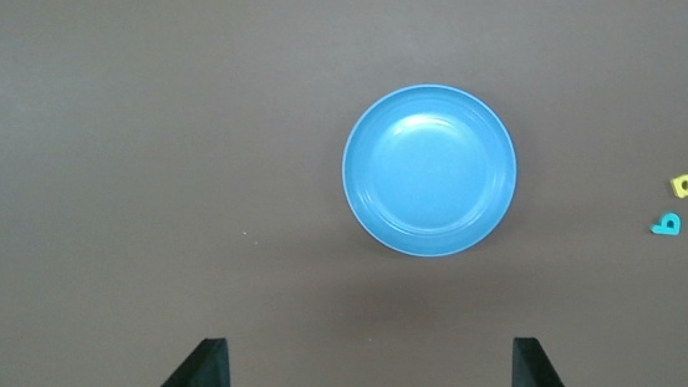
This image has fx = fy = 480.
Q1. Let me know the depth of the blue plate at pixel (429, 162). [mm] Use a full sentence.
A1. The scene depth at the blue plate at pixel (429, 162) is 567 millimeters.

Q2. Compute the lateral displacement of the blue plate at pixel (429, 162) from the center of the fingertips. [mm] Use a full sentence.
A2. To line the gripper up with the blue plate at pixel (429, 162), it needs to move 42 millimeters to the right.

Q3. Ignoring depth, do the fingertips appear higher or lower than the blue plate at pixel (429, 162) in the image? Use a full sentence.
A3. In the image, the fingertips appear lower than the blue plate at pixel (429, 162).

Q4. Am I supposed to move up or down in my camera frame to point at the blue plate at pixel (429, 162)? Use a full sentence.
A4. In the wrist camera frame, the gripper points at the blue plate at pixel (429, 162) by going up.

